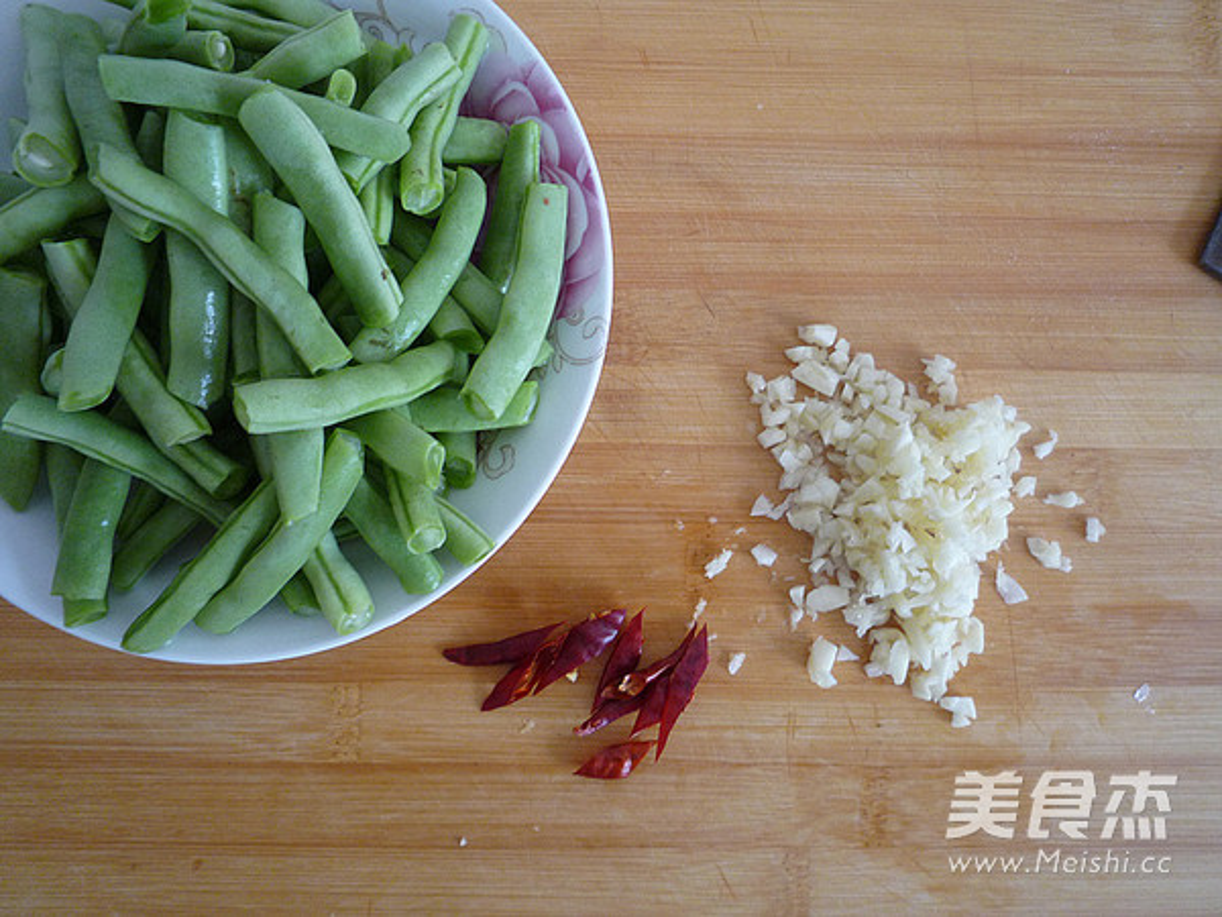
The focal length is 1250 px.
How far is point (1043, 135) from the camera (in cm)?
37.1
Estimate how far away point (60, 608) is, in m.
0.29
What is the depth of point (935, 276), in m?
0.36
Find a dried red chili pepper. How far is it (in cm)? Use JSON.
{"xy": [683, 685], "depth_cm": 33.7}
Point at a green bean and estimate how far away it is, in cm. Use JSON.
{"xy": [284, 363], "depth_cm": 27.4}
